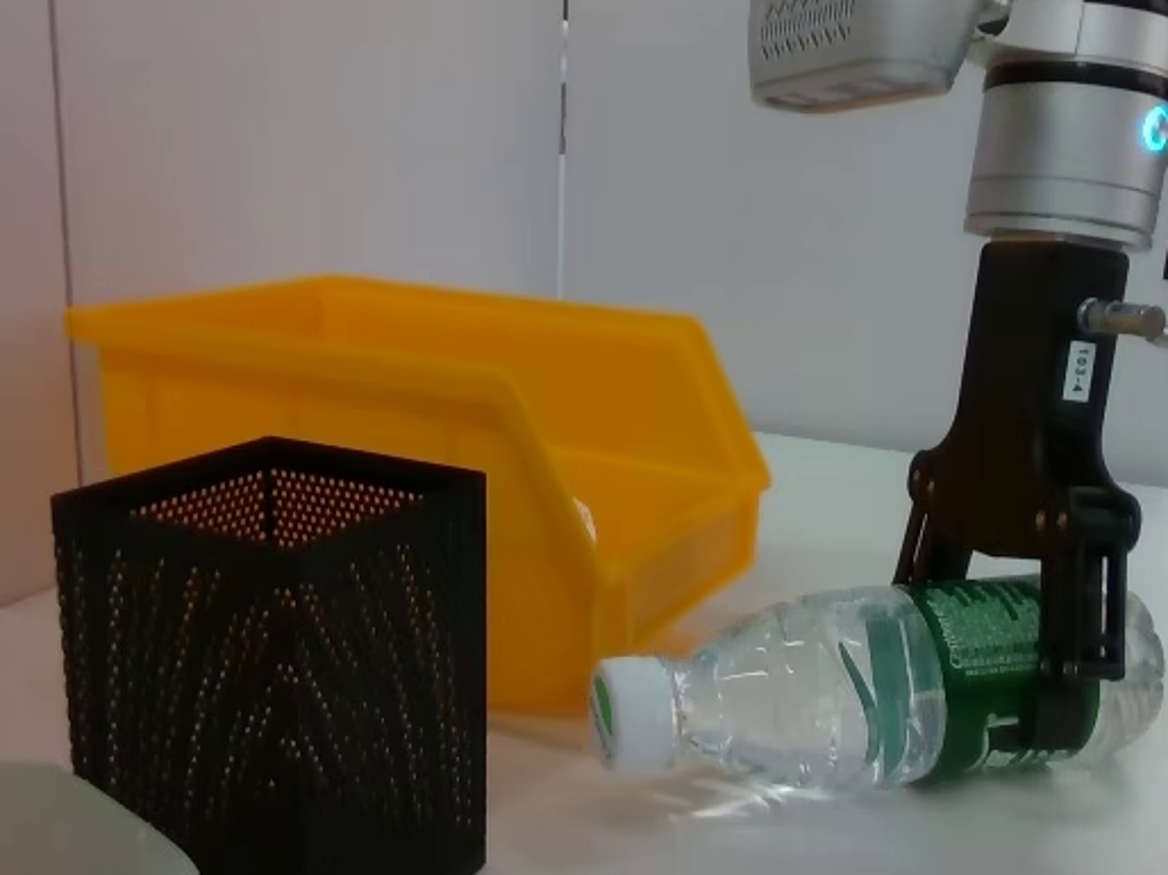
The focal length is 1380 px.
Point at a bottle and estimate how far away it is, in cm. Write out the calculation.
Location: (887, 685)
Opposite edges: (867, 590), (888, 785)
Size in pixels = √((888 - 867)² + (785 - 590)²) = 196 px
Actual size ≈ 5.9 cm
Depth = focal length · actual size / size in pixels = 1380 · 5.9 / 196 = 41.5 cm
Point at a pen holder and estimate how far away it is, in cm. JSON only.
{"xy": [276, 598], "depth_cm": 29.5}
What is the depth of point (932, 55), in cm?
37.3
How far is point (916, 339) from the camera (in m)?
0.859
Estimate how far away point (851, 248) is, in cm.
86.1
